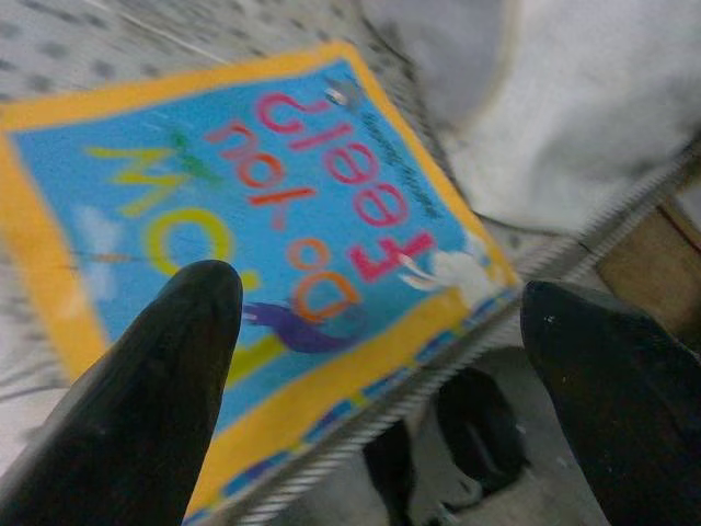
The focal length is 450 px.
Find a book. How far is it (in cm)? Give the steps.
Pixel: (330, 209)
Opposite edges: (57, 351), (394, 107)
Apparent size = sqrt((394 - 57)^2 + (351 - 107)^2) = 416 px
True size: about 18.0 cm
Depth = focal length * true size / apparent size = 450 * 18.0 / 416 = 19.5 cm
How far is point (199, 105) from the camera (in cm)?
19.0
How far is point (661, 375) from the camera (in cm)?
6.3
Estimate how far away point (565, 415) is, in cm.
8.5
